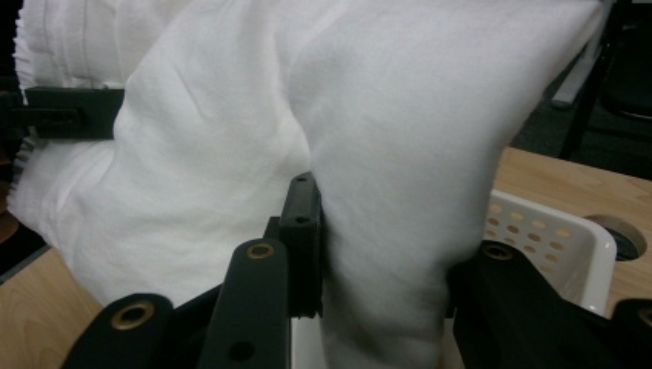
Along the viewing direction, how far away is the spot at pixel 345,248?
[1] 5.6 centimeters
[2] 8.0 centimeters
[2]
Estimate depth: the spot at pixel 635,49.
[1] 50.6 centimeters
[2] 71.7 centimeters
[2]
I'd like to know the distance between the spot at pixel 105,137 and the spot at pixel 600,291.
[1] 88.1 centimeters
[2] 40.7 centimeters
[3] 27.6 centimeters
[4] 59.9 centimeters
[3]
How far does the spot at pixel 105,137 lie from the point of view of this shot?
[1] 16.2 centimeters
[2] 11.3 centimeters
[1]
Let me know the depth of the spot at pixel 289,237.
[1] 32.7 centimeters
[2] 15.8 centimeters
[3] 7.6 centimeters
[4] 3.7 centimeters
[3]
Depth ordering question: the spot at pixel 600,291 in front of the spot at pixel 189,114 relative to the camera?
[1] No
[2] Yes
[1]
What's the camera's distance to the spot at pixel 374,157?
[1] 6.9 centimeters
[2] 12.4 centimeters
[1]
How far is the spot at pixel 635,49 located from the spot at pixel 289,237?
[1] 422.3 centimeters
[2] 97.9 centimeters
[3] 203.3 centimeters
[2]
